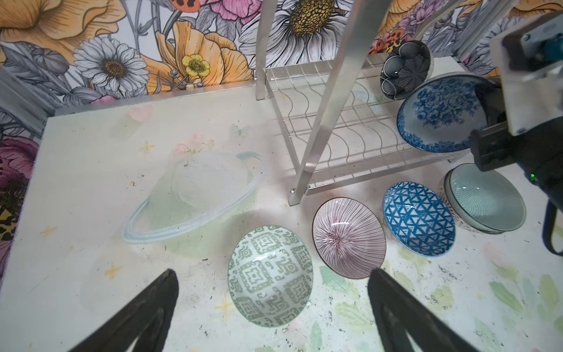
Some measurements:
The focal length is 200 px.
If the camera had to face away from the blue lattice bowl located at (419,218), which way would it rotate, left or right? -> Left.
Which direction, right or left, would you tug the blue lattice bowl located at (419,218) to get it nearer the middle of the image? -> Left.
